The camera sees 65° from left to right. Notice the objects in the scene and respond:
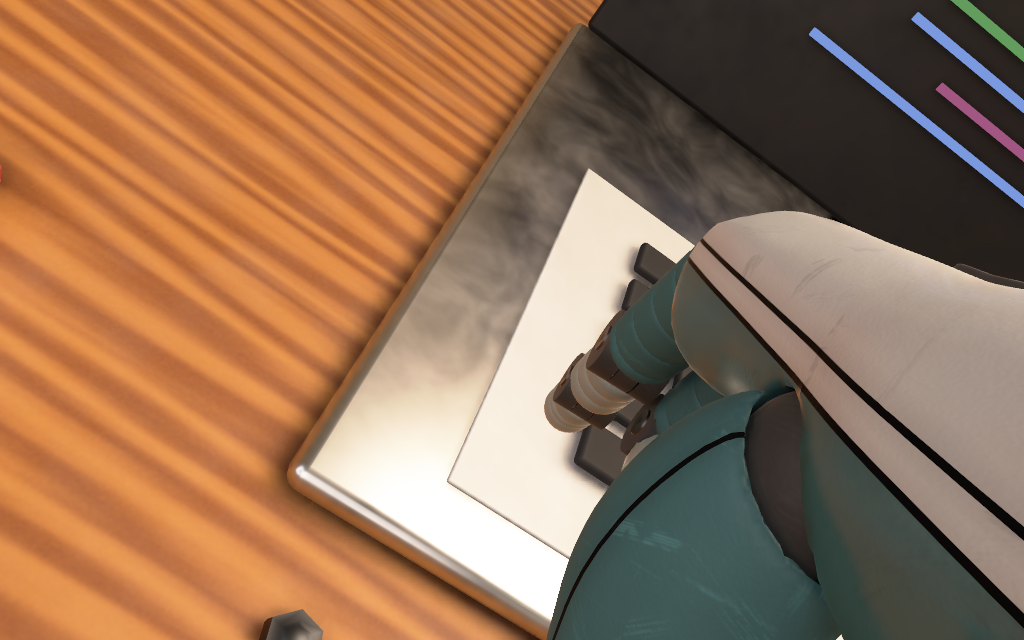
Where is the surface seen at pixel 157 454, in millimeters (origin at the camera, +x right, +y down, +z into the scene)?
(-158, 60, 359)

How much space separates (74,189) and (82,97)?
6.8 centimetres

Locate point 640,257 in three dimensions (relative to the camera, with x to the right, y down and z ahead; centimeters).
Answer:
(9.4, -4.5, 58.6)

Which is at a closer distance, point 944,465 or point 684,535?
point 944,465

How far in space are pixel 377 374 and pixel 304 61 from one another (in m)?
0.26

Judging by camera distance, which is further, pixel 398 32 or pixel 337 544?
pixel 398 32

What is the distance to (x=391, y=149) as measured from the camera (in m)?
0.56

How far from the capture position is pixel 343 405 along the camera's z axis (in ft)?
1.32

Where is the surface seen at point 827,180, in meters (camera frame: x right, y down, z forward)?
(0.316, -0.140, 0.806)

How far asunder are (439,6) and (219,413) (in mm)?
451

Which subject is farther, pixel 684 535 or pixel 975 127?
pixel 975 127

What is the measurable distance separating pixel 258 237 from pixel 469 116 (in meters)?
0.23

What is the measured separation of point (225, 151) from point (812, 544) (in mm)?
464

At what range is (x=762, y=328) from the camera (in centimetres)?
10.0

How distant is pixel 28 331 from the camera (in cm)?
36.0

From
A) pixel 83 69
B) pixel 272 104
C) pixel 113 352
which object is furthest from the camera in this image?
pixel 272 104

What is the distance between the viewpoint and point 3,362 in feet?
1.14

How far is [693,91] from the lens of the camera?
2.578ft

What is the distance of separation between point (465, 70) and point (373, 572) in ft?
1.41

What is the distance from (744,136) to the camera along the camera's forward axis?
0.80 metres

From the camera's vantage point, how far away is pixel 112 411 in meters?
0.36

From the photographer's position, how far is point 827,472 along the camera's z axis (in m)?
0.07

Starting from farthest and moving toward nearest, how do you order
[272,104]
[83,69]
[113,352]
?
1. [272,104]
2. [83,69]
3. [113,352]
